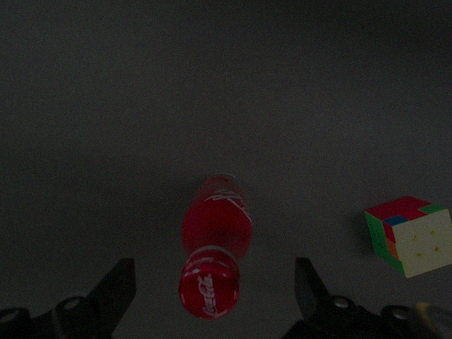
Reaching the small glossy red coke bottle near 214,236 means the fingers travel 0.1 cm right, 1.5 cm up and 0.1 cm forward.
